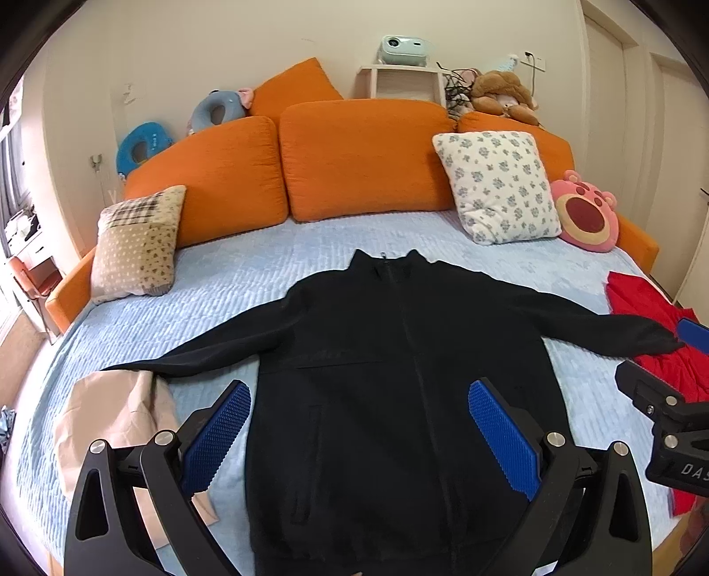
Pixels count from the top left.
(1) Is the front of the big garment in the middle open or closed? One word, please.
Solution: Closed
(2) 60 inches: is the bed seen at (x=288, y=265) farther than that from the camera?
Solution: No.
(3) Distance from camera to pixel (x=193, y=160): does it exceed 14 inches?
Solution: Yes.
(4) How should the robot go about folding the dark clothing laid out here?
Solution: Lay the sleeves inward over the body first, then fold it up from the hem, keeping the fabric smooth.
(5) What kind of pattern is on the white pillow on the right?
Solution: A grey-green floral print
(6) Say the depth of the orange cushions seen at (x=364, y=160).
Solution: Measured from the camera, the orange cushions seen at (x=364, y=160) is 31.4 inches away.
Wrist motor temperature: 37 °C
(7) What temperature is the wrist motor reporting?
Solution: The wrist motor is reporting 37 °C.
